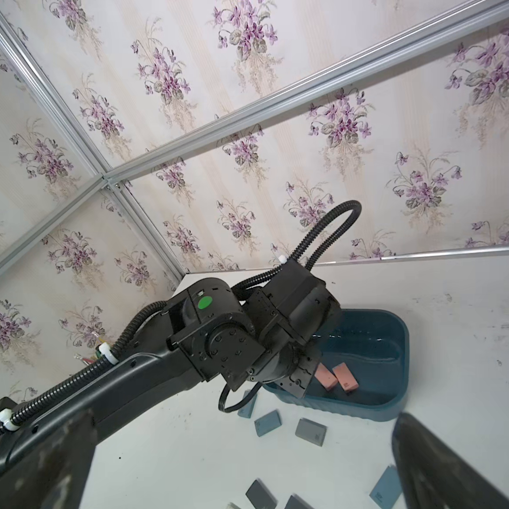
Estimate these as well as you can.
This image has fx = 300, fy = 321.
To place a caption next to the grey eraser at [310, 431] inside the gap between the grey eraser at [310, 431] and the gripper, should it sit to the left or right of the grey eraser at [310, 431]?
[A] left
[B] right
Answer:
[A]
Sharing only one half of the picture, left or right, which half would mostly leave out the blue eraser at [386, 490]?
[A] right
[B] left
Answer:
[B]
